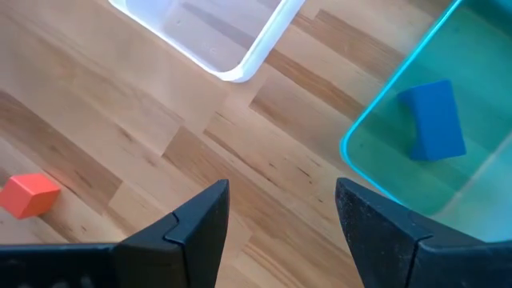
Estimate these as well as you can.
To align with the gripper, the blue block at (429, 99) must be shifted in the image frame to the left.
Measured from the gripper's fingertips, the farther of the red-orange cube at (29, 194) and the teal bin at (456, 189) is the red-orange cube.
Gripper direction (vertical, image) to get closer to the blue block at (429, 99): up.
